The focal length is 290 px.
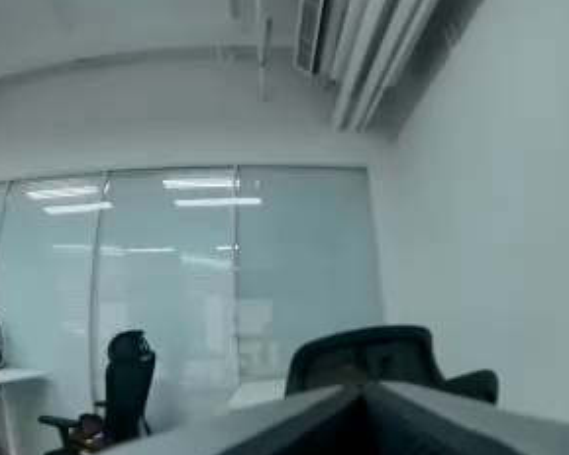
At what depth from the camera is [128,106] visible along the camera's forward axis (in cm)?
248.8

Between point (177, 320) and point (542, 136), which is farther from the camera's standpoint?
point (177, 320)

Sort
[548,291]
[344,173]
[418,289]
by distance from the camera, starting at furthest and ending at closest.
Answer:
[344,173]
[418,289]
[548,291]

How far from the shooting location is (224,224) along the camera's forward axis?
2.206m

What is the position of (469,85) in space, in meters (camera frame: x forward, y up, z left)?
(1.344, 0.811, -0.985)

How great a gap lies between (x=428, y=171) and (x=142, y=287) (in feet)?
7.105

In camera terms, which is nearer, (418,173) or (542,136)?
(542,136)

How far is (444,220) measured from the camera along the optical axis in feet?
5.459

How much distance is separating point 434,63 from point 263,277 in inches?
74.74

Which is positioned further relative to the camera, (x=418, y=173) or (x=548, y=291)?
(x=418, y=173)

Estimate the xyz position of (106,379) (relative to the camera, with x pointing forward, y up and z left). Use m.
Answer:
(1.306, -0.724, 0.900)

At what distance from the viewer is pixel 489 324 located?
121.7 centimetres

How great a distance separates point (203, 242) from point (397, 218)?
4.902ft

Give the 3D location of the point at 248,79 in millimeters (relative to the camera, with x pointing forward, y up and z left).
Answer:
(2592, 1340, 361)

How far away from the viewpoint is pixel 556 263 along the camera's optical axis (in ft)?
2.734

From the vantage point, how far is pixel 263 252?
2.150 meters

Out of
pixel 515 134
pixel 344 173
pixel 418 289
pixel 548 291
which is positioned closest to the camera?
pixel 548 291

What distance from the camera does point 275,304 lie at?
2.041m

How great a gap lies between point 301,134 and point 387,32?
108.7 cm

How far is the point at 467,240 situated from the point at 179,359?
198.6 cm

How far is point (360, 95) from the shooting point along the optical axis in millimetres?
2136

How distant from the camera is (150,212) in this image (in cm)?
221.9

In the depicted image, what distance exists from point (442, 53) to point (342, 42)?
653mm
